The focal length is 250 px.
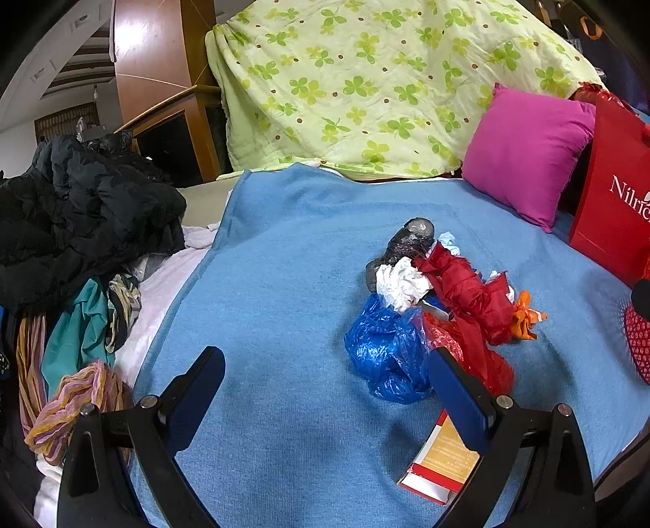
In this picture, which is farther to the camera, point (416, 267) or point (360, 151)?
point (360, 151)

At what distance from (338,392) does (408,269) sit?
142 mm

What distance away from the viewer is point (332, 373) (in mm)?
236

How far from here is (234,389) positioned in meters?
0.234

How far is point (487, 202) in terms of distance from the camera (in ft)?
1.626

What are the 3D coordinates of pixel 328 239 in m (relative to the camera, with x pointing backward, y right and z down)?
(-0.444, 0.007, -0.071)

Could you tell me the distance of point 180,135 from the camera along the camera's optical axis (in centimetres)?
69.4

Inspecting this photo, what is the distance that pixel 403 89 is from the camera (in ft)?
2.326

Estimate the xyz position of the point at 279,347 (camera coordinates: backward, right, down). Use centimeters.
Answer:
(-27.2, -5.1, 7.8)

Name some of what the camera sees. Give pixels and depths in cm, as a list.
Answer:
- white wad (400, 282): 23.2 cm

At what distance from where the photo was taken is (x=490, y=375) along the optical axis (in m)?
0.151

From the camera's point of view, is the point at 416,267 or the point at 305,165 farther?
the point at 305,165

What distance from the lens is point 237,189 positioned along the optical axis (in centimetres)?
58.9

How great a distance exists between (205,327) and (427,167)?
2.644 feet

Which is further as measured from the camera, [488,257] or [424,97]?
[424,97]

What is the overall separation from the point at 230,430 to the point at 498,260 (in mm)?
419

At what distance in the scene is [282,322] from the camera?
30.1cm

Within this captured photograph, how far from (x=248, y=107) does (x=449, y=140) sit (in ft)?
2.554
